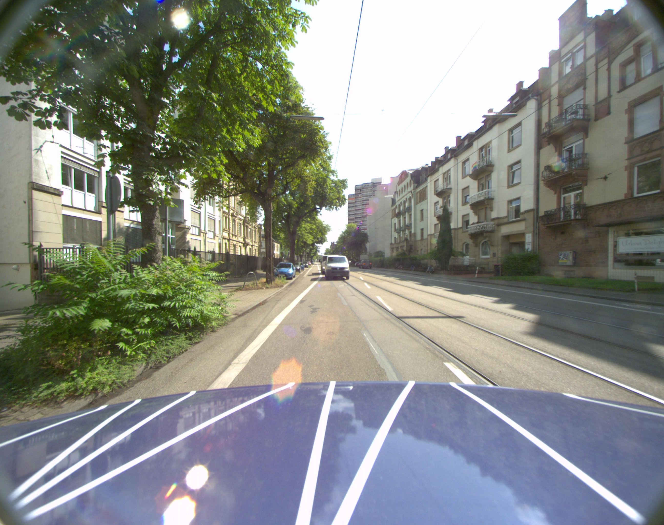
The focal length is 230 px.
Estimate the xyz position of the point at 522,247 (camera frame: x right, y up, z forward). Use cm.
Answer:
(1941, 178, 2397)

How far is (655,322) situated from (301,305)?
10186 millimetres

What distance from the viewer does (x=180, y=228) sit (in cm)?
645

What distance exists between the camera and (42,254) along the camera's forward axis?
10.6 m

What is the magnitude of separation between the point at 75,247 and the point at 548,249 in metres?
32.3

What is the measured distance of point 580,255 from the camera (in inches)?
666

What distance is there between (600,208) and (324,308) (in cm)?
2050

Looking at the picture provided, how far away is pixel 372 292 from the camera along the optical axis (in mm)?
11658

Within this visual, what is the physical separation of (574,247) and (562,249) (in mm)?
812

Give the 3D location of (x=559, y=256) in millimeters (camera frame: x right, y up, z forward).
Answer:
(17813, 634, 18327)

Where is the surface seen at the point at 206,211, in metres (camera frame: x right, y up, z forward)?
(-14.71, 6.27, 27.11)

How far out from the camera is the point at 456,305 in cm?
844

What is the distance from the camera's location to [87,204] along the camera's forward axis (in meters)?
13.3

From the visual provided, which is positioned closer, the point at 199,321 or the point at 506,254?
the point at 199,321

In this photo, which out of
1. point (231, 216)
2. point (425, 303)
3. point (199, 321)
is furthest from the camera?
point (231, 216)

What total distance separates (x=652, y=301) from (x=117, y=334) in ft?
55.1

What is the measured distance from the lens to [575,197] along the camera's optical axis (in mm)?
20011

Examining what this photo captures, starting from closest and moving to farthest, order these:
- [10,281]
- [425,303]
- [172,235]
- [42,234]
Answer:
[425,303] < [42,234] < [10,281] < [172,235]

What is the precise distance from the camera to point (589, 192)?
16.3 metres

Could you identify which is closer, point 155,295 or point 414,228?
point 155,295

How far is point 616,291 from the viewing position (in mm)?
10696

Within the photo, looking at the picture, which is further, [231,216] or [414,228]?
[414,228]

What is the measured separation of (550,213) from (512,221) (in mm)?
4106
